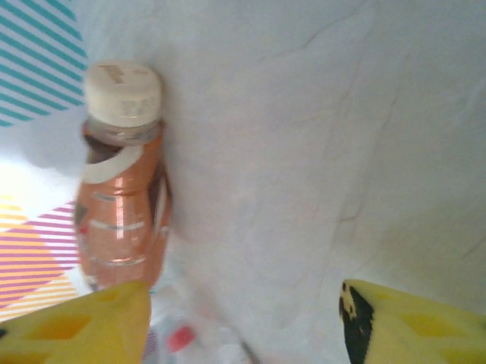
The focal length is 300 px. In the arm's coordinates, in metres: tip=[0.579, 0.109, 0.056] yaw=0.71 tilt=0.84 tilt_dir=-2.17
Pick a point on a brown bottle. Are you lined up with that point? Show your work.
Brown bottle: at (122, 219)
Going straight down, the gripper lands at: (313, 235)
Gap right in the picture ≈ -0.091 m
Gap up in the picture ≈ -0.029 m (measured parallel to the ground, though from here the point appears above the landing spot)
Picture right, in the arm's axes = (cos(yaw), sin(yaw)) = (cos(0.71), sin(0.71)) = (0.758, 0.652)
Picture up, in the arm's axes = (-sin(yaw), cos(yaw)) = (-0.652, 0.758)
Move = gap right × picture right + gap up × picture up = -0.091 × (0.758, 0.652) + (-0.029) × (-0.652, 0.758) = (-0.050, -0.081) m
Target = tip + move = (0.579, 0.109) + (-0.050, -0.081) = (0.529, 0.028) m
Length of the move = √((-0.050)² + (-0.081)²) = 0.095 m
Lined up (within 0.02 m)? 0.095 ≥ 0.02, so no
